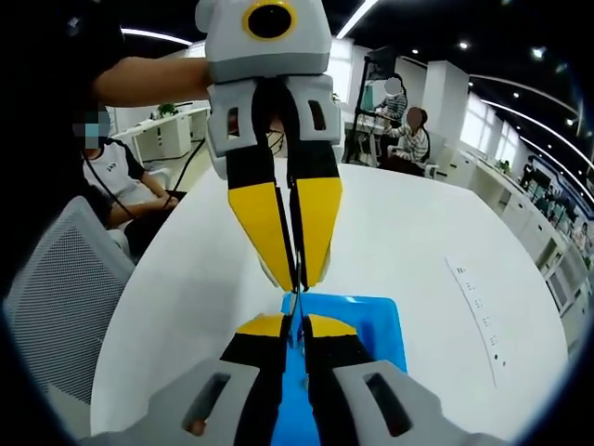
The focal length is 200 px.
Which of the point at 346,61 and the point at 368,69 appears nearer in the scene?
the point at 368,69

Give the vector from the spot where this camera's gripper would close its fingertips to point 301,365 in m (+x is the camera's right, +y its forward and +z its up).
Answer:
(-0.001, 0.046, -0.086)

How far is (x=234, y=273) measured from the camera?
0.870 ft

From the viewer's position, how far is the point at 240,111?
93 millimetres

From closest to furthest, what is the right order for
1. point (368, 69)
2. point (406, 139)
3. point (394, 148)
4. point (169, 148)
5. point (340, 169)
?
1. point (340, 169)
2. point (368, 69)
3. point (406, 139)
4. point (394, 148)
5. point (169, 148)

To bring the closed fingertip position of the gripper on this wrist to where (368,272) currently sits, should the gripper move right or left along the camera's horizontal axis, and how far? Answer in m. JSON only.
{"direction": "right", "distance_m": 0.104}

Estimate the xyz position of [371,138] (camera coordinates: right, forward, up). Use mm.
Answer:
(842, 1990, 1014)

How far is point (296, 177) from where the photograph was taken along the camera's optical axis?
0.09m

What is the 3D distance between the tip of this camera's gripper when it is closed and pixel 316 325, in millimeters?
35

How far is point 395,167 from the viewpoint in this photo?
1.83 metres

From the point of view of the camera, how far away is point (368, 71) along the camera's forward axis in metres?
1.34

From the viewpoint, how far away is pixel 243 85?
0.10 metres

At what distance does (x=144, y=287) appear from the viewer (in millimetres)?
217

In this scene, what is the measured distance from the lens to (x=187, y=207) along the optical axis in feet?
1.26

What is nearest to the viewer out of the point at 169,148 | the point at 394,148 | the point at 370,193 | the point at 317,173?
the point at 317,173

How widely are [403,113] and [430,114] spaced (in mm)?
2101

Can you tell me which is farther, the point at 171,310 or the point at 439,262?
the point at 439,262

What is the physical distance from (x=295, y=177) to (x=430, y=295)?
0.991ft

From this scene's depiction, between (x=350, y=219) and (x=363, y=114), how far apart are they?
5.243 feet

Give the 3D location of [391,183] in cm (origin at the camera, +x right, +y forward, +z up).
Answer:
(30.0, 57.6, 14.1)

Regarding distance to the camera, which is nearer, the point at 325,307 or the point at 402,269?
the point at 325,307

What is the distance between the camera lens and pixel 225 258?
285mm

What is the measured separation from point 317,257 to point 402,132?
220.9 cm

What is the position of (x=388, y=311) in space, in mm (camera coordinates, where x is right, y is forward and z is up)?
(99, 185, -93)

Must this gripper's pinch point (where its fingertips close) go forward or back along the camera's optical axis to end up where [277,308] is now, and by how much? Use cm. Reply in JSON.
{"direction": "forward", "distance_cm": 10.5}

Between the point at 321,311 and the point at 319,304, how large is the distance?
1.6cm

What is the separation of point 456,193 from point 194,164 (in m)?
2.94
